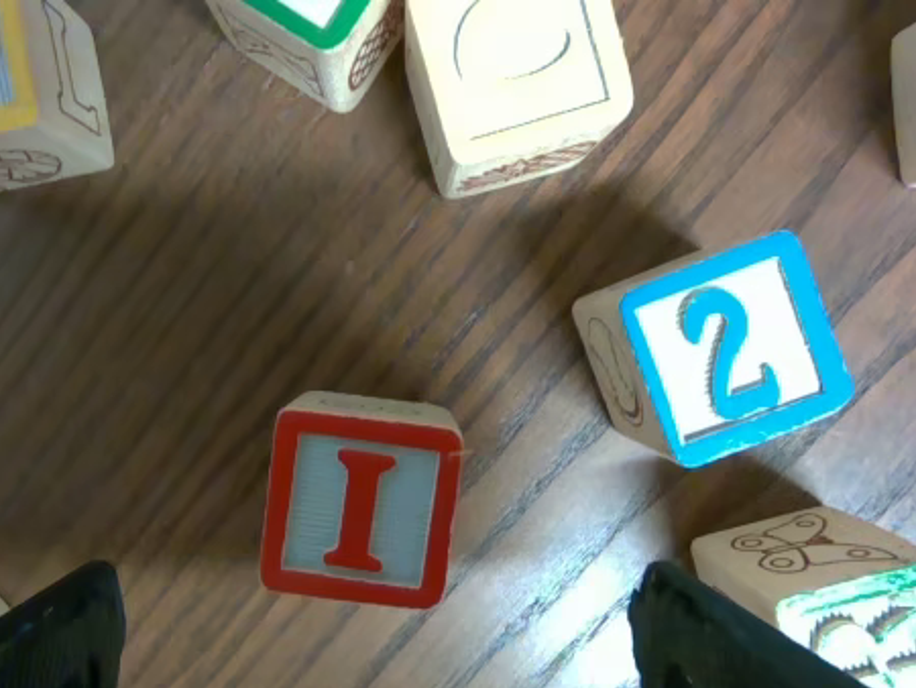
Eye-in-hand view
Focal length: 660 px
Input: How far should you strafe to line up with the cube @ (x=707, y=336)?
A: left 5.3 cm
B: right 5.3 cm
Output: B: right 5.3 cm
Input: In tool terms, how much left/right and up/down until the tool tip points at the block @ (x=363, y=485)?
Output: Left 0.0 cm; up 0.9 cm.
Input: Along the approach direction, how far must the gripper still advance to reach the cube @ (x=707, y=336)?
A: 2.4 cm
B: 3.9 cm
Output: A: 2.4 cm
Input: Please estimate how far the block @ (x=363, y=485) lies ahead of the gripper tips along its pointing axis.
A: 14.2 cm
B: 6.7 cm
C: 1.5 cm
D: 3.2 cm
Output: C: 1.5 cm
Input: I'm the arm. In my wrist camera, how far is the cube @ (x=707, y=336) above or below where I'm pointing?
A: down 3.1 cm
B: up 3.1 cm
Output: B: up 3.1 cm
